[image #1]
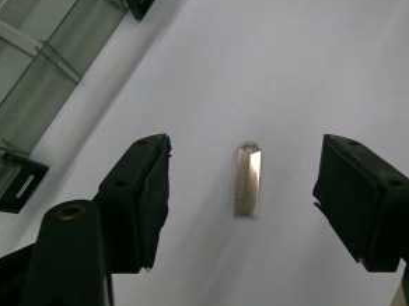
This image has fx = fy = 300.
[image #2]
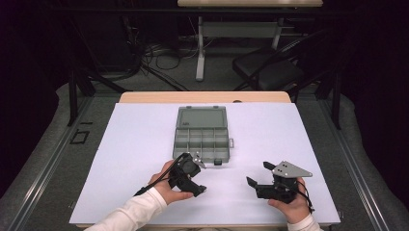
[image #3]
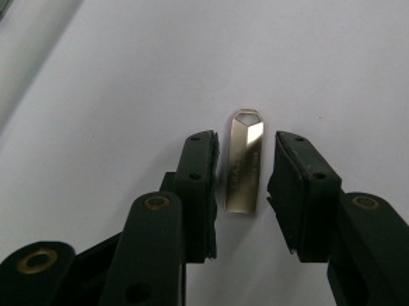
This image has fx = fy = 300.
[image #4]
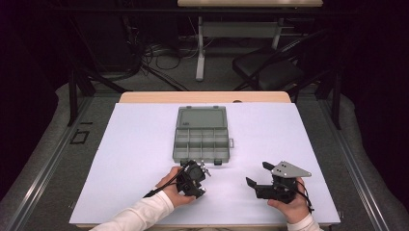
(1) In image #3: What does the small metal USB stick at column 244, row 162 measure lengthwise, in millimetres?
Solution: ~39mm.
